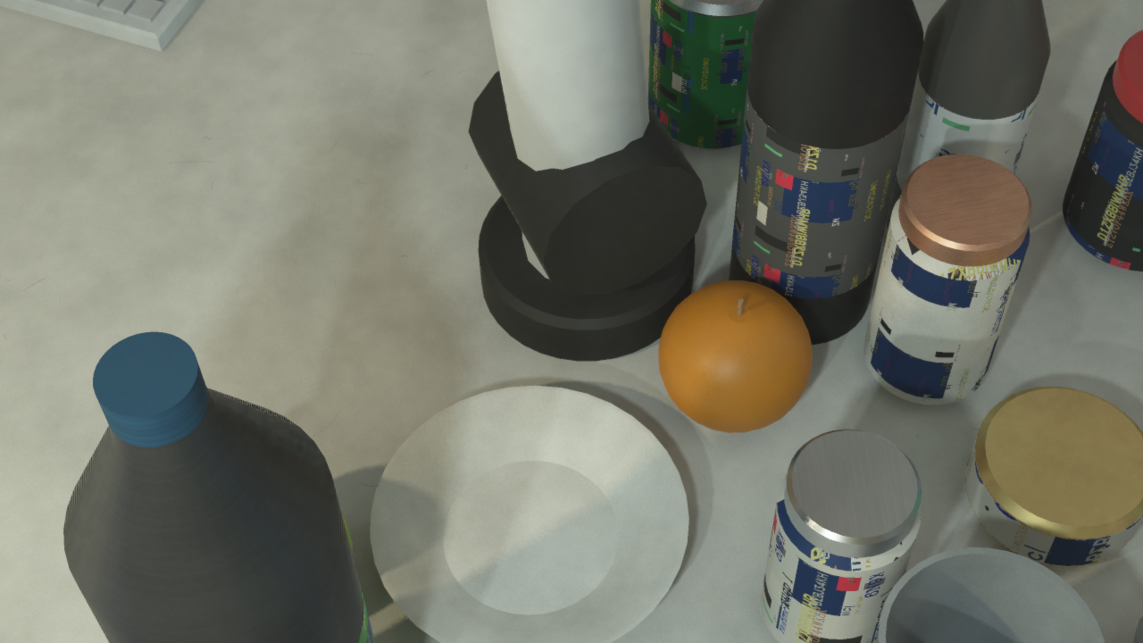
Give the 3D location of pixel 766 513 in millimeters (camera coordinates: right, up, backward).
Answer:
(95, -93, -793)

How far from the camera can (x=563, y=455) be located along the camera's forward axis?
0.81 metres

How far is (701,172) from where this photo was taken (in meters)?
0.93

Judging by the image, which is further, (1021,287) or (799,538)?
(1021,287)

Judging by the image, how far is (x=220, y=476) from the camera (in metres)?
0.49

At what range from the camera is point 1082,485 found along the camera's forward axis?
2.490 feet

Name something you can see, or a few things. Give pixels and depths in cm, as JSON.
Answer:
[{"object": "plate", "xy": [529, 520], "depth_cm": 78.8}]

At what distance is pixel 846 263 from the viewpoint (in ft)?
2.63

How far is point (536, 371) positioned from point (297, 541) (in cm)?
34.4

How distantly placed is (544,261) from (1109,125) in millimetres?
296

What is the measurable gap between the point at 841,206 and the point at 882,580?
183 mm

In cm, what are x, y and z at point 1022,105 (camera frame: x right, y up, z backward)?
(21.9, 10.5, -79.0)

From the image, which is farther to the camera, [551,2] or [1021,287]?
[1021,287]

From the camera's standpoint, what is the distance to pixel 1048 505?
29.64 inches

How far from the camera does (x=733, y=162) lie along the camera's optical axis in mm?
932

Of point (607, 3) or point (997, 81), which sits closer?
point (607, 3)

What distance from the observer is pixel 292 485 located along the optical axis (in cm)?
51.3

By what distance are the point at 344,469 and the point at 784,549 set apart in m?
0.24
